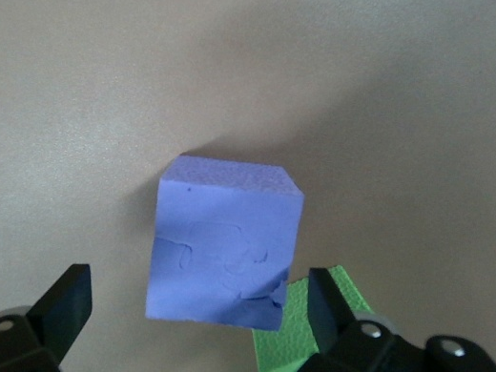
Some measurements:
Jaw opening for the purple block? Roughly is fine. 6 cm
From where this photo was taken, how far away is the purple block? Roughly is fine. 15 cm
